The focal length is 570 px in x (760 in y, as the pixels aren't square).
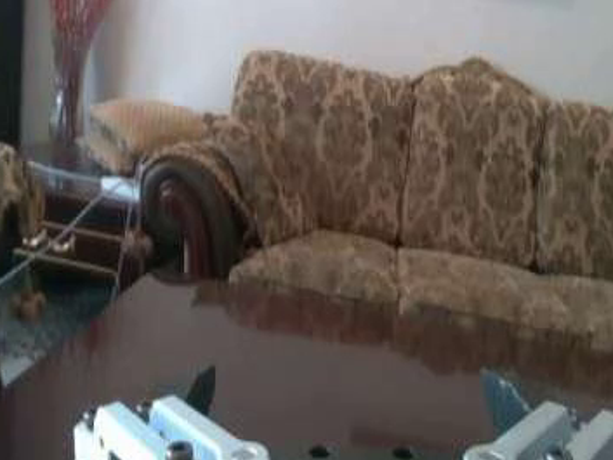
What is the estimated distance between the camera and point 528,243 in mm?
2230

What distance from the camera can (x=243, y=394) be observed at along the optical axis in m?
0.90

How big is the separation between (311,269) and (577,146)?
118.8 centimetres

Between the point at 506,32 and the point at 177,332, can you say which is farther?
the point at 506,32

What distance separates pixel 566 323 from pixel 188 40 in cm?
188.7

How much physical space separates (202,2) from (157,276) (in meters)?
1.59

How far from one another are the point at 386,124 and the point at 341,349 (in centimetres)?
130.6

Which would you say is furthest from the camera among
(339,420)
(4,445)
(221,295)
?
(221,295)

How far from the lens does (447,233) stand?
225.1 centimetres

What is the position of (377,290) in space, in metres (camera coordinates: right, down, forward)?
(0.220, 0.139, 1.754)

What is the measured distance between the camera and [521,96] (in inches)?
89.85

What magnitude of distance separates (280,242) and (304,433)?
1158mm

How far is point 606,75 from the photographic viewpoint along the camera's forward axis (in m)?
2.45

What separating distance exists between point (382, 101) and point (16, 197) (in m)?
1.42

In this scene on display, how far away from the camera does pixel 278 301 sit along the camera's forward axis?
4.386 feet

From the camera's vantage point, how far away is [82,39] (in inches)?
101.23

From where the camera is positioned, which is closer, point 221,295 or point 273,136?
point 221,295

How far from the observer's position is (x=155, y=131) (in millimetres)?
2216

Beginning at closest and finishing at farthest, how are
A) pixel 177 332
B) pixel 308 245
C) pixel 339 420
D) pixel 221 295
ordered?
pixel 339 420 < pixel 177 332 < pixel 221 295 < pixel 308 245

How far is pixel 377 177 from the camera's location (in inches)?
90.30

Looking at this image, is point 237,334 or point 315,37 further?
point 315,37

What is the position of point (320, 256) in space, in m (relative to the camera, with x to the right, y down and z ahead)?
(0.046, 0.062, 1.885)

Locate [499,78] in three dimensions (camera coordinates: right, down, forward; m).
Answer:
(0.820, -0.484, 2.368)
